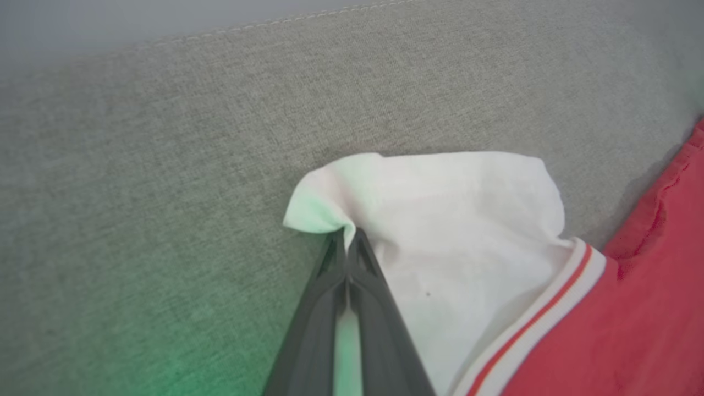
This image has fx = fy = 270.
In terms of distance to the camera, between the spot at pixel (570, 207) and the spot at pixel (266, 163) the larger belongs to the spot at pixel (570, 207).
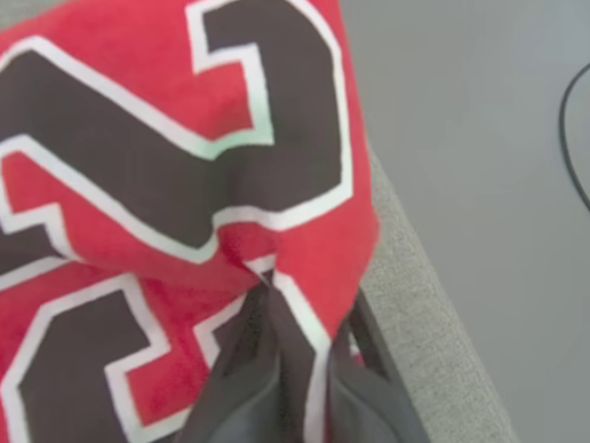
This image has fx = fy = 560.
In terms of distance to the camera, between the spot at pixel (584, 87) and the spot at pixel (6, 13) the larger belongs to the spot at pixel (584, 87).
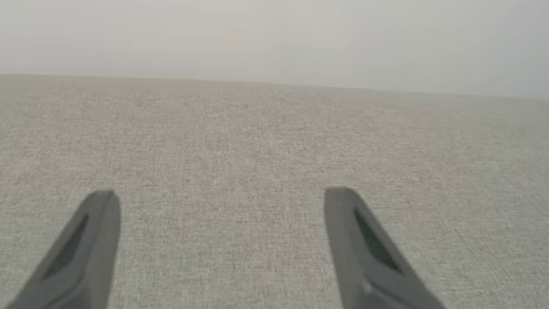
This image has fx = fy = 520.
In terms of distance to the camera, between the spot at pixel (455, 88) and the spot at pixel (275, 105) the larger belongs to the spot at pixel (455, 88).
